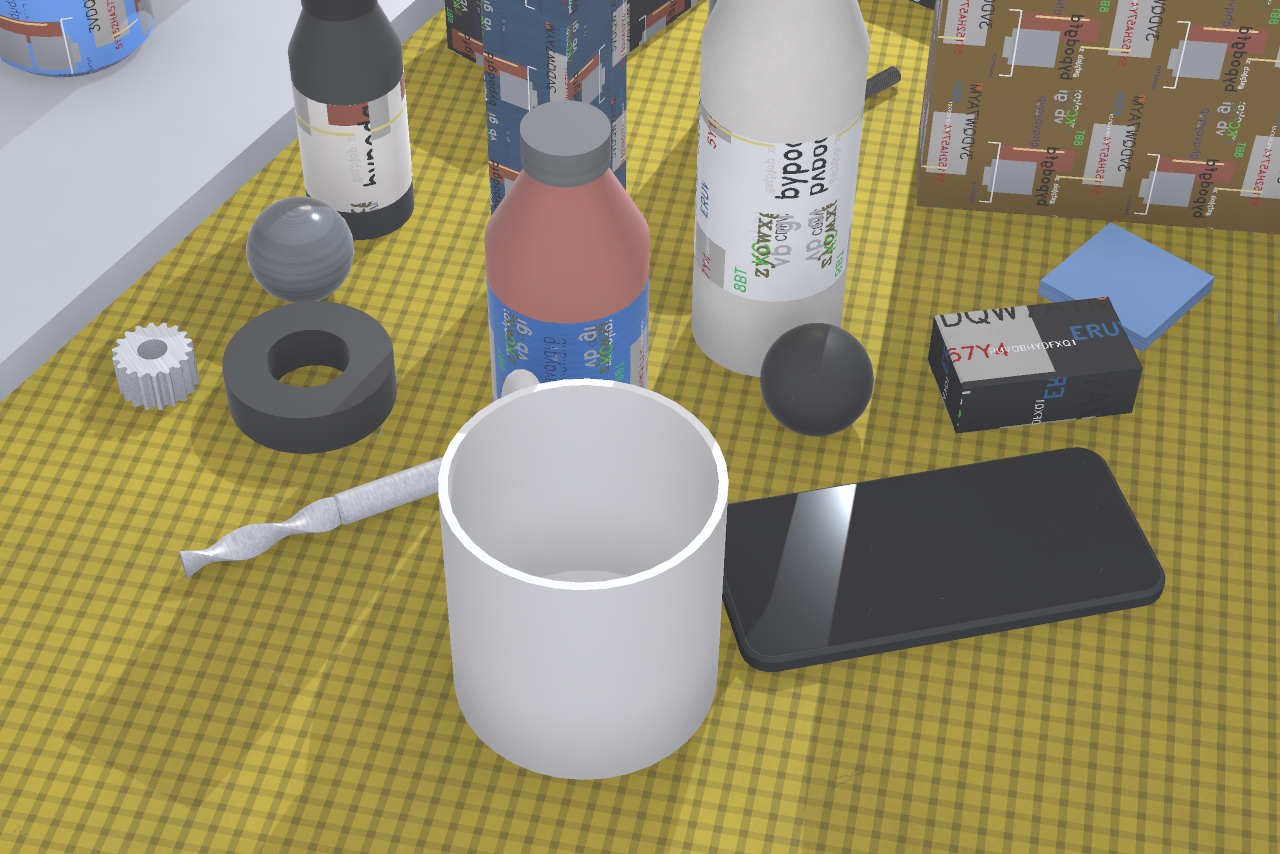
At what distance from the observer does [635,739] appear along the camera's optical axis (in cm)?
69.6

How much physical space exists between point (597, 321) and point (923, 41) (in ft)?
1.117

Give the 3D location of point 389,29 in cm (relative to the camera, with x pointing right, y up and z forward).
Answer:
(-9.9, 15.7, 84.9)

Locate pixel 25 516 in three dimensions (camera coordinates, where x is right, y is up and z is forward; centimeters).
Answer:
(-22.5, -3.3, 78.6)

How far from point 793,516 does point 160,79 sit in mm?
367

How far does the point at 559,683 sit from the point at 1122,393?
0.897 feet

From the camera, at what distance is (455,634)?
69.7cm

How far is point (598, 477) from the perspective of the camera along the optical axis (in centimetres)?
73.1

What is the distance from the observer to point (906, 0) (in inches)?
40.39

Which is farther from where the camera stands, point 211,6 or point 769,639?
point 211,6

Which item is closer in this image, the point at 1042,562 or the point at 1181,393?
the point at 1042,562

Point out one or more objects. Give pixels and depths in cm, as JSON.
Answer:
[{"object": "mug", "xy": [583, 520], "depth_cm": 74.6}, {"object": "gear", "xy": [155, 366], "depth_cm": 81.7}]

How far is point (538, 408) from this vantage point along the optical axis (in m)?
0.703

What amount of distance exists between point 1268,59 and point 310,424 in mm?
400

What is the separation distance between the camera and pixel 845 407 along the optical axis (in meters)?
0.794

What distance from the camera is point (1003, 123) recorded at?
88.1cm

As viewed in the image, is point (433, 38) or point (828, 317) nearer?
point (828, 317)

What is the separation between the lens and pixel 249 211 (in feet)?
2.986
